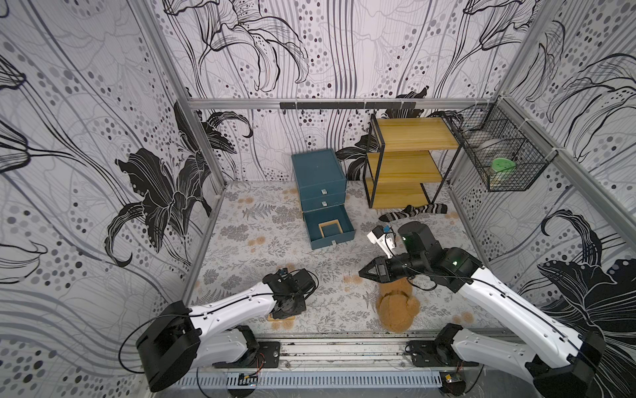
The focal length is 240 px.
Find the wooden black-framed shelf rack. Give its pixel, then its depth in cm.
(399, 156), 113.6 cm
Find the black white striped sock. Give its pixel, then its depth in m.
(409, 211), 1.094 m
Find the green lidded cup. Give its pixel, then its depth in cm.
(499, 164), 80.9 cm
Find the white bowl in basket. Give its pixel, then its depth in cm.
(497, 148), 80.5 cm
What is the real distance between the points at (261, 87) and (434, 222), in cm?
90.6
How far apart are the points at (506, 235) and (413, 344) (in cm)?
53.9
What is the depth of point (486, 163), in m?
0.857
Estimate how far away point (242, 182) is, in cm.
124.9
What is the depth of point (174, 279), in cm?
90.5
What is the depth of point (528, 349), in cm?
49.5
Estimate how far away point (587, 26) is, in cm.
63.0
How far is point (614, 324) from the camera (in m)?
0.589
